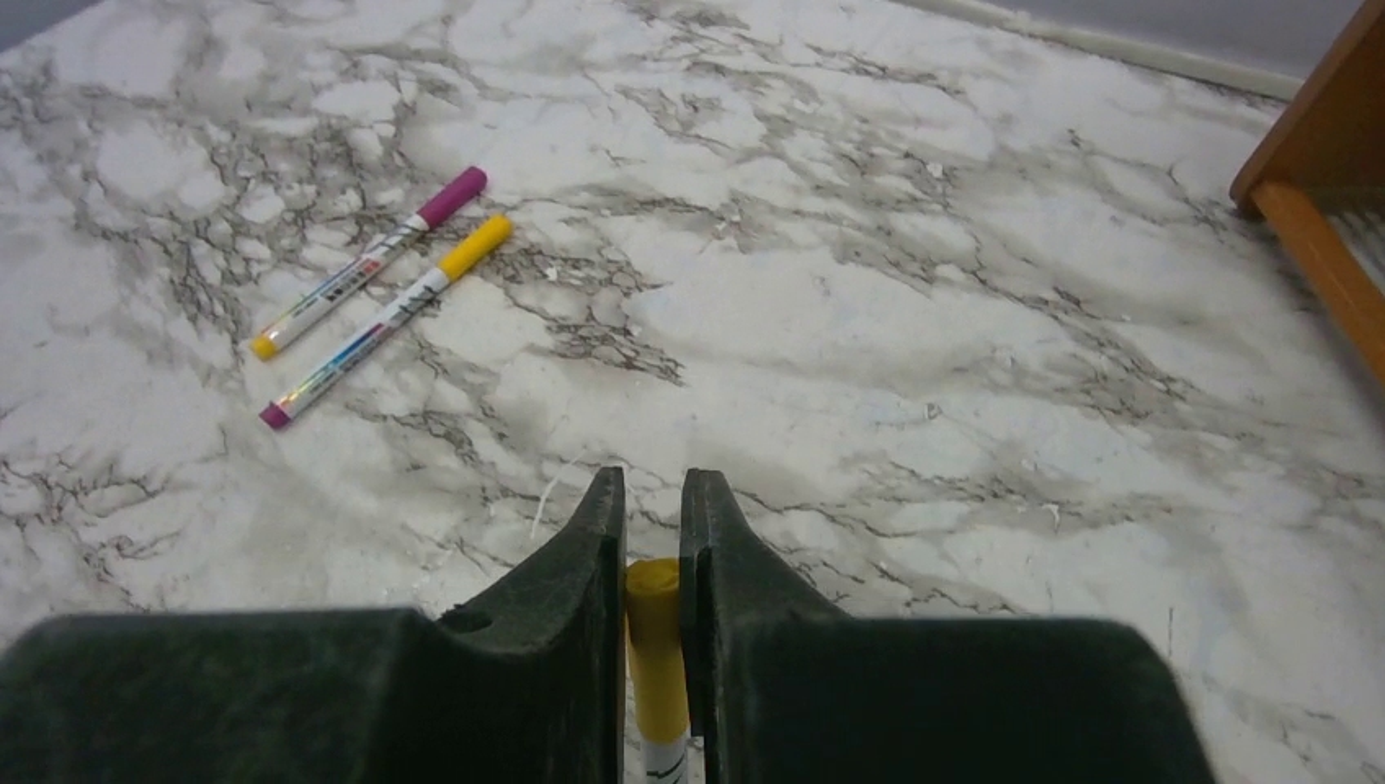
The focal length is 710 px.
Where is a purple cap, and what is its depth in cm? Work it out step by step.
Position in the image: (469, 183)
Endpoints: (425, 220), (483, 172)
Size in the image = √((483 − 425)² + (220 − 172)²) = 75 px
Physical size ≈ 4.0 cm
Distance from the camera = focal length × physical size ÷ size in the image = 710 × 4.0 ÷ 75 = 37.9 cm
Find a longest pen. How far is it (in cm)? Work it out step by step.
Position in the image: (276, 415)
Endpoints: (266, 424), (507, 220)
Size in the image = √((507 − 266)² + (424 − 220)²) = 316 px
Physical size ≈ 14.1 cm
Distance from the camera = focal length × physical size ÷ size in the image = 710 × 14.1 ÷ 316 = 31.7 cm
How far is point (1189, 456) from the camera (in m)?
0.271
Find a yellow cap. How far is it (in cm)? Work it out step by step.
Position in the image: (492, 232)
Endpoints: (446, 271), (507, 220)
Size in the image = √((507 − 446)² + (271 − 220)²) = 80 px
Physical size ≈ 3.9 cm
Distance from the camera = focal length × physical size ÷ size in the image = 710 × 3.9 ÷ 80 = 34.6 cm
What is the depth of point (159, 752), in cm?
3.0
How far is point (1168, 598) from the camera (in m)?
0.242
